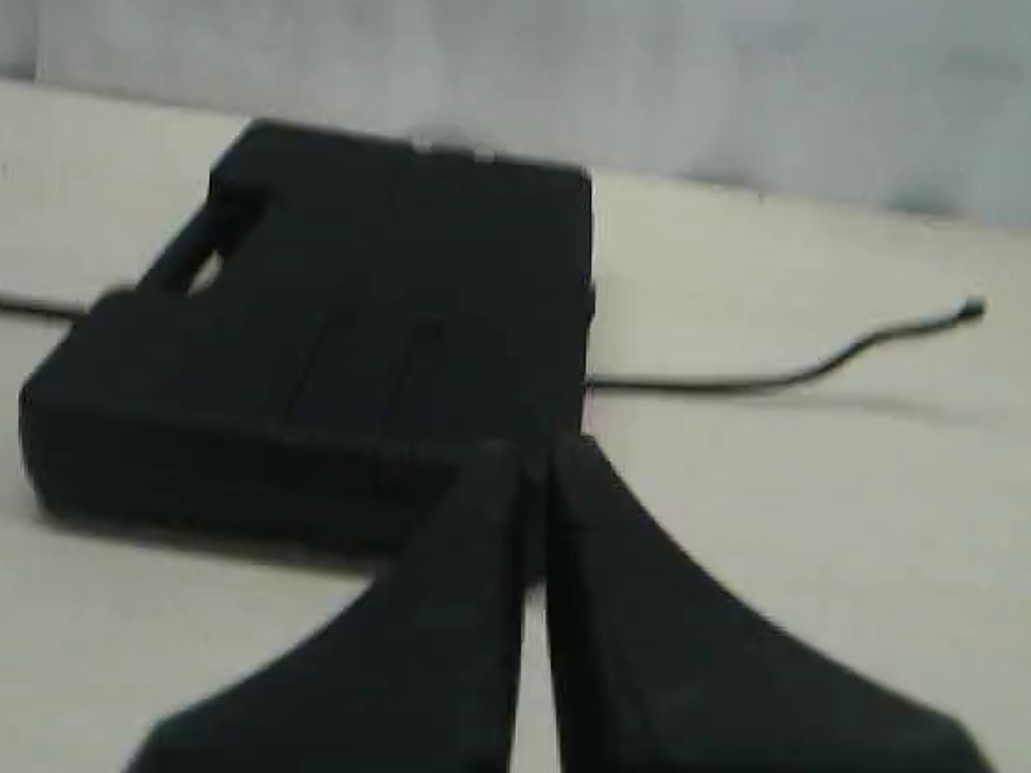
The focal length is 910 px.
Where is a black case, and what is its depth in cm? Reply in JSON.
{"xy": [392, 317], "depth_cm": 38.6}
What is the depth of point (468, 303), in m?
0.401
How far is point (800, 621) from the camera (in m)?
0.357
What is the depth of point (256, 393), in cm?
33.6
